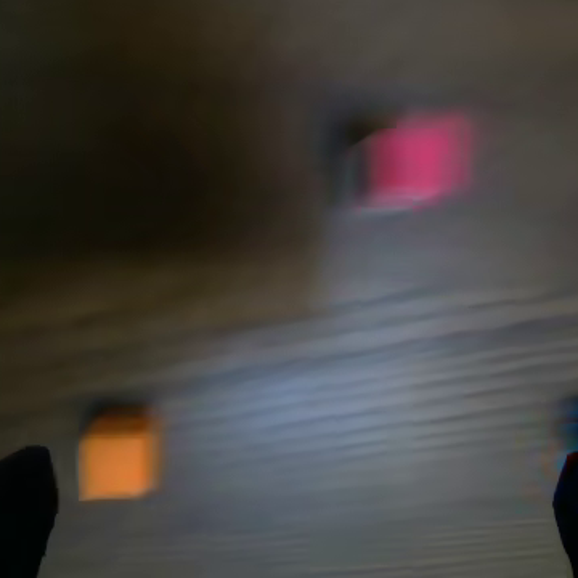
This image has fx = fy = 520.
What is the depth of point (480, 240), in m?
0.250
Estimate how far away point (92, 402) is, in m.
0.232
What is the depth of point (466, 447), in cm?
26.3
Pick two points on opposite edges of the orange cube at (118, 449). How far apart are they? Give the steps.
True span ≈ 4.3 cm
Endpoints: (118, 402), (118, 498)
Span in pixels = 498 - 402 = 96 px
